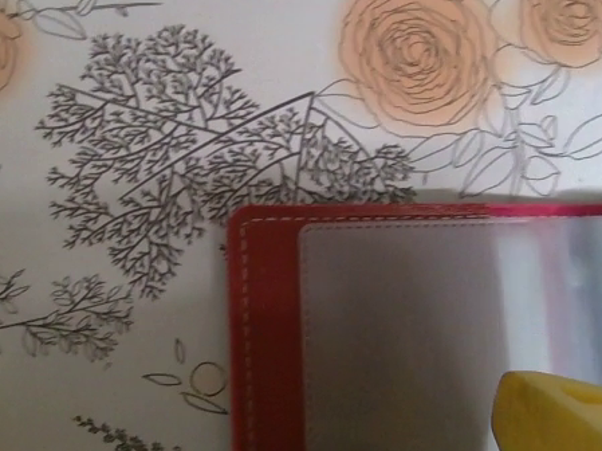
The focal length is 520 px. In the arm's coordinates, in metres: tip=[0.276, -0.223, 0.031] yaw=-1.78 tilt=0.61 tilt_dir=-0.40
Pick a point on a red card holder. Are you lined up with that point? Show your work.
Red card holder: pixel (268, 393)
Going straight down, the gripper lands at: (223, 382)
Error right in the image ≈ 0.010 m
Error up in the image ≈ -0.002 m
Image right, in the arm's axes = (cos(yaw), sin(yaw)) = (cos(-1.78), sin(-1.78)) = (-0.208, -0.978)
Image up, in the arm's axes = (-sin(yaw), cos(yaw)) = (0.978, -0.208)
Move = error right * image right + error up * image up = 0.010 * (-0.208, -0.978) + (-0.002) * (0.978, -0.208) = (-0.004, -0.009) m
New position = tip + move = (0.276, -0.223) + (-0.004, -0.009) = (0.272, -0.232) m
Distance to move = sqrt((-0.004)^2 + (-0.009)^2) = 0.010 m
Lined up (within 0.02 m)? 0.010 < 0.02, so yes
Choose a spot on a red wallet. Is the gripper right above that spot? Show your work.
Red wallet: pixel (382, 317)
Going straight down, the gripper lands at: (223, 382)
Error right in the image ≈ 0.036 m
Error up in the image ≈ 0.013 m
Image right, in the arm's axes = (cos(yaw), sin(yaw)) = (cos(-1.78), sin(-1.78)) = (-0.208, -0.978)
Image up, in the arm's axes = (-sin(yaw), cos(yaw)) = (0.978, -0.208)
Move = error right * image right + error up * image up = 0.036 * (-0.208, -0.978) + 0.013 * (0.978, -0.208) = (0.005, -0.038) m
New position = tip + move = (0.276, -0.223) + (0.005, -0.038) = (0.281, -0.261) m
Distance to move = sqrt(0.005^2 + (-0.038)^2) = 0.038 m
Lined up (within 0.02 m)? 0.038 >= 0.02, so no
